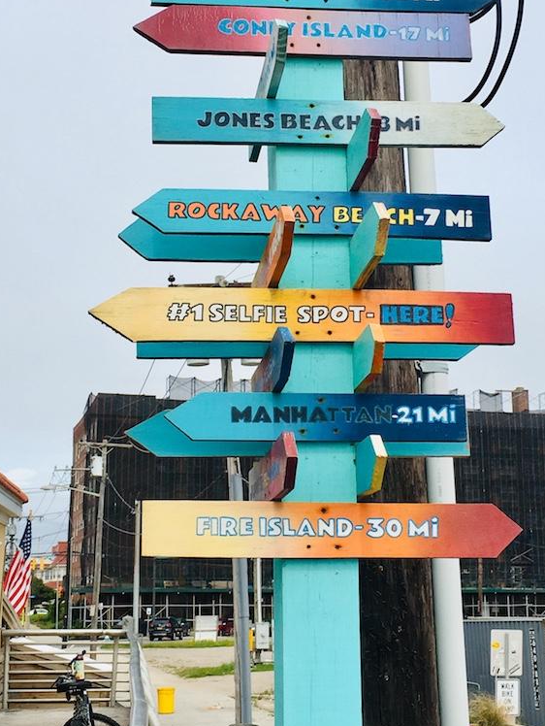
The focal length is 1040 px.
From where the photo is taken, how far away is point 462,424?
3.45 m

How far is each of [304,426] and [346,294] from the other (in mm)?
479

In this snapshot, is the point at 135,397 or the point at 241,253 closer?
the point at 241,253

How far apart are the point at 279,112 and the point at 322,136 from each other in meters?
0.17

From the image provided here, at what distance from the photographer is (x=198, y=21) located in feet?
12.1

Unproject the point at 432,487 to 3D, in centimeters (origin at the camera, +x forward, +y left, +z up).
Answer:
(410, -63, -49)

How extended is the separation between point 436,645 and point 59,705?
13952mm

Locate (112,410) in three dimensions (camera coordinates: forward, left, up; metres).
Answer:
(66.02, 10.15, -2.99)

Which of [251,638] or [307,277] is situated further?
[251,638]

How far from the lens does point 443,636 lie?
13.0 ft

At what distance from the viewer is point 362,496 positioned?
3533mm

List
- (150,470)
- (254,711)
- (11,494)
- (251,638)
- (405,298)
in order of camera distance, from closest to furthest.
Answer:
(405,298) → (11,494) → (254,711) → (251,638) → (150,470)

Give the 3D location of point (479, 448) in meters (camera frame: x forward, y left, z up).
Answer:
(67.71, -13.50, -5.59)

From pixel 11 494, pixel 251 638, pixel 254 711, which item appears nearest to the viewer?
pixel 11 494

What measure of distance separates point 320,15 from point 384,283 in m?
1.11

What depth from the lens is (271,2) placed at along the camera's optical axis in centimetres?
373

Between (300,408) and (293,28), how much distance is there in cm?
138

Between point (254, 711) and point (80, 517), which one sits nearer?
point (254, 711)

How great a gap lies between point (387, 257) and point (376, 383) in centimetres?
61

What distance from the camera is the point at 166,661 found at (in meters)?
38.1

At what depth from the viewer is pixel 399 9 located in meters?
3.81

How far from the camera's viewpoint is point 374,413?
344 centimetres

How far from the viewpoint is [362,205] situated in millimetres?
3628
